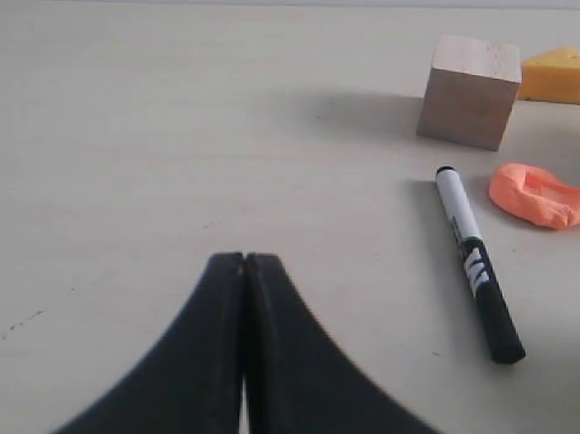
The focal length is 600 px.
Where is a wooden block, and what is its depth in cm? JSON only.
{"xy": [473, 81], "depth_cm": 42.8}
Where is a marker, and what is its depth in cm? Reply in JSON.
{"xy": [506, 348], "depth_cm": 29.8}
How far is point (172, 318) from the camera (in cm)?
32.2
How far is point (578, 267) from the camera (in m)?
0.359
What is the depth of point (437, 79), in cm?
43.6
